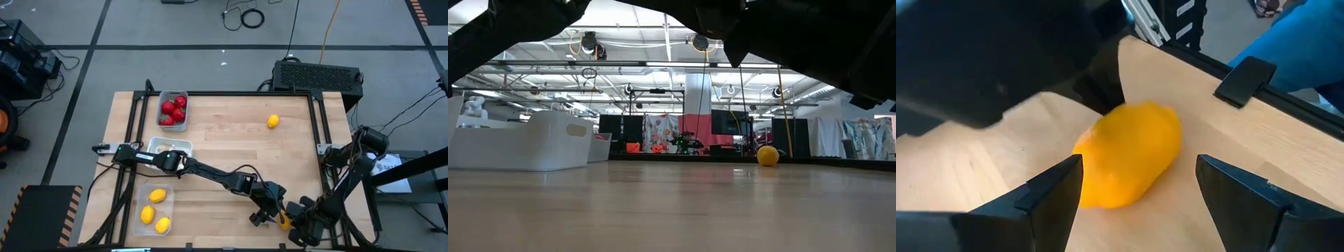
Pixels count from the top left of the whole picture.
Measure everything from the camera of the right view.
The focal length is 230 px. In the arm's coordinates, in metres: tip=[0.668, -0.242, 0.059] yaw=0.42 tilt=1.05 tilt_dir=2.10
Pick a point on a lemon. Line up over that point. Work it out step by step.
Lemon: pixel (1127, 164)
Spot straight below the gripper: (1146, 181)
Offset right in the image ≈ -0.007 m
Offset up in the image ≈ 0.005 m
Image right, in the arm's axes = (cos(yaw), sin(yaw)) = (cos(0.42), sin(0.42)) = (0.913, 0.408)
Image up, in the arm's axes = (-sin(yaw), cos(yaw)) = (-0.408, 0.913)
Move = offset right * image right + offset up * image up = -0.007 * (0.913, 0.408) + 0.005 * (-0.408, 0.913) = (-0.008, 0.002) m
Target = tip + move = (0.668, -0.242) + (-0.008, 0.002) = (0.660, -0.240) m
Distance to move = sqrt((-0.008)^2 + 0.002^2) = 0.008 m
Lined up to begin with (within 0.02 m)? 0.008 < 0.02, so yes
